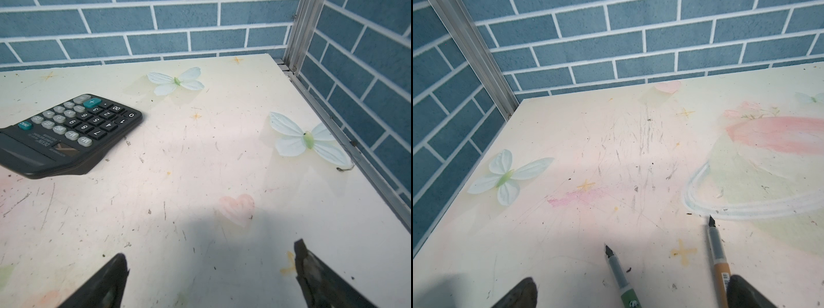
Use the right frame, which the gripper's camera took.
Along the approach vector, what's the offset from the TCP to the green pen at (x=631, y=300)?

about 3.4 cm

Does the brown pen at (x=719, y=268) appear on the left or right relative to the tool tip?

right

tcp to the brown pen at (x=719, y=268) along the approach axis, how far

about 4.9 cm

